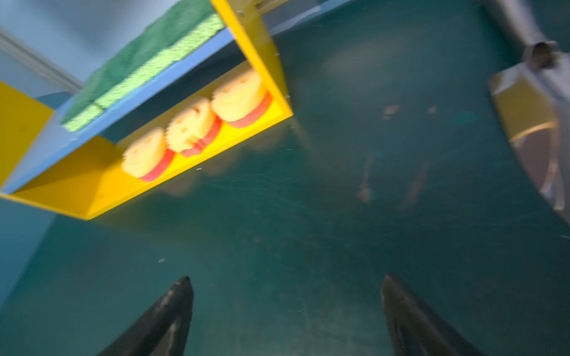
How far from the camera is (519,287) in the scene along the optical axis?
15.6 cm

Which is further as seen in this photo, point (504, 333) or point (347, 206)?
point (347, 206)

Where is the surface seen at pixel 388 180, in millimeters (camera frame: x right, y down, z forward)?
(110, 2, 225)

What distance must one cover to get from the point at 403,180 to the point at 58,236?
2.405 ft

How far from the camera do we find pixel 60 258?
460mm

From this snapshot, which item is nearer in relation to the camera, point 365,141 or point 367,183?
point 367,183

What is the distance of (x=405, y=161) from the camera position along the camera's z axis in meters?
0.225

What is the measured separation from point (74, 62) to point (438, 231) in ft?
3.073

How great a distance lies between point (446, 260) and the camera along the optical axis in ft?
0.589

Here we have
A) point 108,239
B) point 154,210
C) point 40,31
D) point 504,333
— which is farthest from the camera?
point 40,31

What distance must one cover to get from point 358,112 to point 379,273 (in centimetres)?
18.0

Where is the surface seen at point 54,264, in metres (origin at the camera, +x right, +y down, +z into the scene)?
(-0.490, 0.172, 0.459)

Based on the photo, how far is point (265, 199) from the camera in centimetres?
28.5

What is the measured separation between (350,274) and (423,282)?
0.058 metres

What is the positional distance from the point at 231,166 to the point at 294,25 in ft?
1.088

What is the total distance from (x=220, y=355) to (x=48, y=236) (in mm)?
604

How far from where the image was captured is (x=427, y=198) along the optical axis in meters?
0.203

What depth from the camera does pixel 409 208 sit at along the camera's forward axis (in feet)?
0.678

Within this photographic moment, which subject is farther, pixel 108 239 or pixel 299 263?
pixel 108 239

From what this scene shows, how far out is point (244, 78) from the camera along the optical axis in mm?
340

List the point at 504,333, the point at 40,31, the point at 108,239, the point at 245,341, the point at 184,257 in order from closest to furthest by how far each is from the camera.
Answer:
the point at 504,333
the point at 245,341
the point at 184,257
the point at 108,239
the point at 40,31

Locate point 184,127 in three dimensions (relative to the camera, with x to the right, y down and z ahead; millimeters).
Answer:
(-175, -83, 363)

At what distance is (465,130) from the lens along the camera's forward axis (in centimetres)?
21.1
